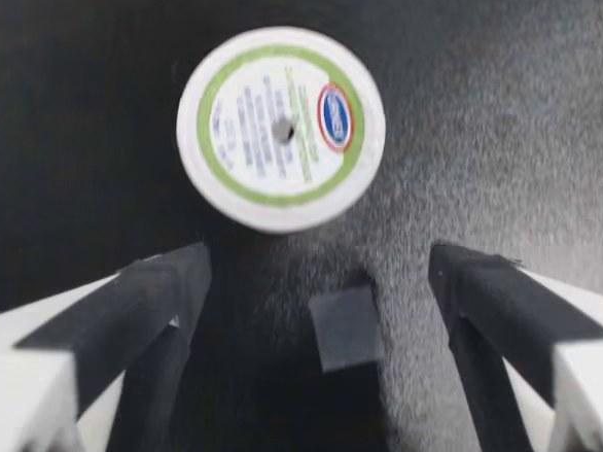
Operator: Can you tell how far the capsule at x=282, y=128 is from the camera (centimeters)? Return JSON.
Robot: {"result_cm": 15.0}
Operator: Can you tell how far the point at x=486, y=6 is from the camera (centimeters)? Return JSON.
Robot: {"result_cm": 19.2}
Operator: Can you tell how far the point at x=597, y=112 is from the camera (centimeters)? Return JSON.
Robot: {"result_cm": 18.8}
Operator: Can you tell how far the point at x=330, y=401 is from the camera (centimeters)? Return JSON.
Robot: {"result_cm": 17.3}
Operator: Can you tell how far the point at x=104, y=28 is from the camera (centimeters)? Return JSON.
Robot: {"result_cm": 18.8}
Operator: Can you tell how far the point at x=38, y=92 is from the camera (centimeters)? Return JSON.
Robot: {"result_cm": 18.5}
